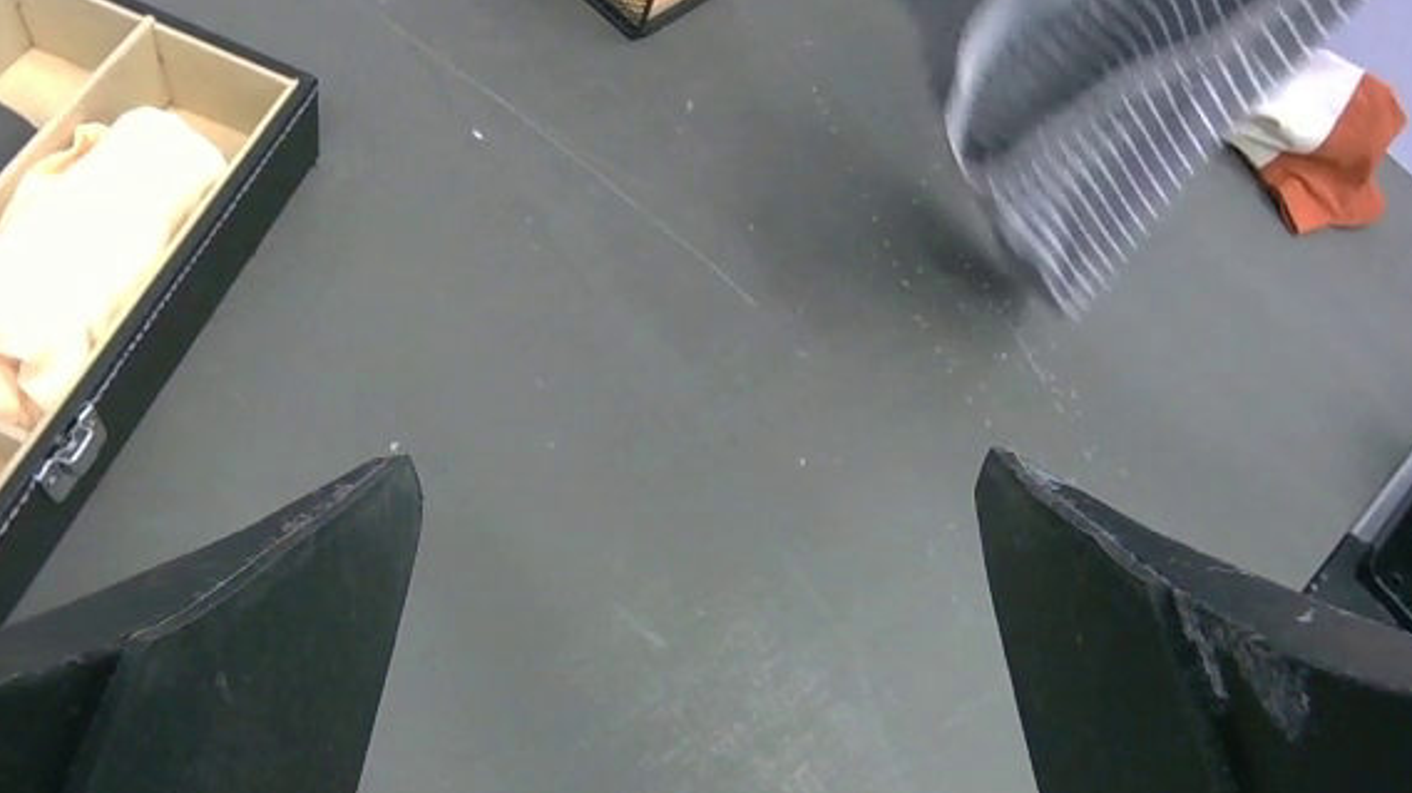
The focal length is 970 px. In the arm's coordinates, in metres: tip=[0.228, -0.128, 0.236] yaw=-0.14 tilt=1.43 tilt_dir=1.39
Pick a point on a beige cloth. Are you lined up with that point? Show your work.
Beige cloth: pixel (90, 222)
Going straight down, the gripper lands at: (514, 738)
Error right in the picture ~ -0.162 m
Error up in the picture ~ 0.141 m
Picture right, in the arm's axes = (cos(yaw), sin(yaw)) = (cos(-0.14), sin(-0.14)) = (0.990, -0.140)
Picture up, in the arm's axes = (-sin(yaw), cos(yaw)) = (0.140, 0.990)
Move = error right * picture right + error up * picture up = -0.162 * (0.990, -0.140) + 0.141 * (0.140, 0.990) = (-0.141, 0.162) m
New position = tip + move = (0.228, -0.128) + (-0.141, 0.162) = (0.087, 0.034) m
Length of the move = sqrt((-0.141)**2 + 0.162**2) = 0.215 m
Lined up (within 0.02 m)? 0.215 >= 0.02, so no
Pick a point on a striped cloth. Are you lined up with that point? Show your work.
Striped cloth: pixel (1107, 18)
Going straight down, the gripper lands at: (514, 738)
Error right in the picture ~ 0.173 m
Error up in the picture ~ 0.229 m
Picture right, in the arm's axes = (cos(yaw), sin(yaw)) = (cos(-0.14), sin(-0.14)) = (0.990, -0.140)
Picture up, in the arm's axes = (-sin(yaw), cos(yaw)) = (0.140, 0.990)
Move = error right * picture right + error up * picture up = 0.173 * (0.990, -0.140) + 0.229 * (0.140, 0.990) = (0.203, 0.202) m
New position = tip + move = (0.228, -0.128) + (0.203, 0.202) = (0.431, 0.074) m
Length of the move = sqrt(0.203**2 + 0.202**2) = 0.286 m
Lined up (within 0.02 m)? 0.286 >= 0.02, so no
